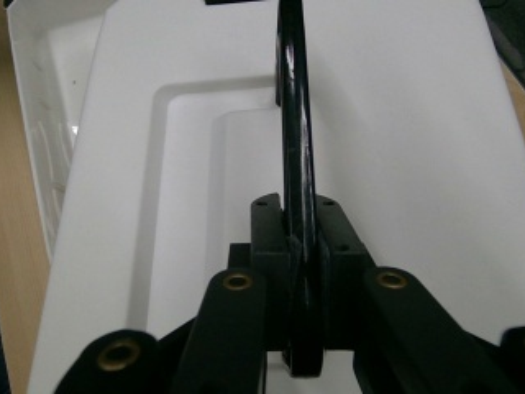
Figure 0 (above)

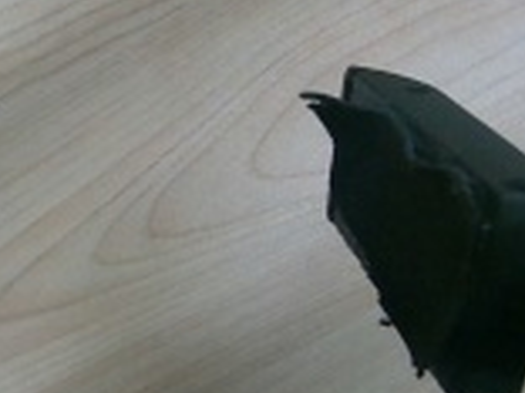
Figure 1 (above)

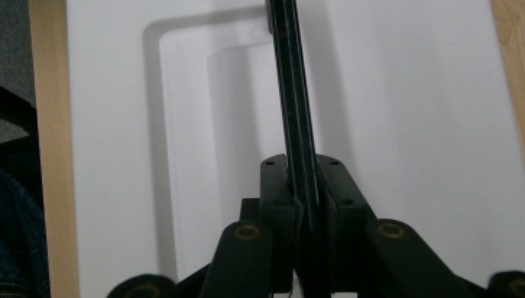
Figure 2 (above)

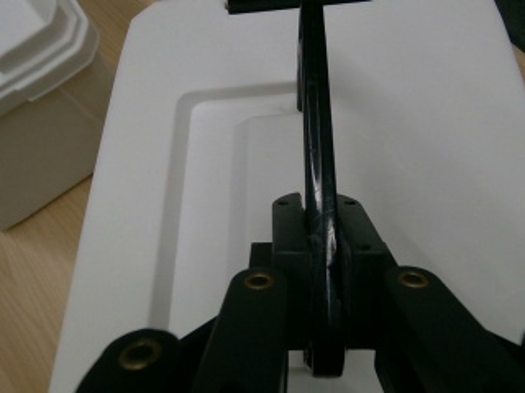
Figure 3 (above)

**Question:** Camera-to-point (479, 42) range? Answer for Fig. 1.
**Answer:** approx. 19.8 centimeters

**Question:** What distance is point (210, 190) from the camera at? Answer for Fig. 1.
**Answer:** approx. 18.5 centimeters

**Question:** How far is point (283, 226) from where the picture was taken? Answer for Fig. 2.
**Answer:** approx. 7.5 centimeters

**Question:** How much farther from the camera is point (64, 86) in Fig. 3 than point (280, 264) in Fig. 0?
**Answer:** 14.4 centimeters

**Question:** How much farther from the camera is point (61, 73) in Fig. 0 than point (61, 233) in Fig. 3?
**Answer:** 9.2 centimeters

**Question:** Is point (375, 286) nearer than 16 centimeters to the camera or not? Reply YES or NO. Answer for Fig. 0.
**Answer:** YES

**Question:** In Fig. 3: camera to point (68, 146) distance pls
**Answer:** approx. 26.7 centimeters

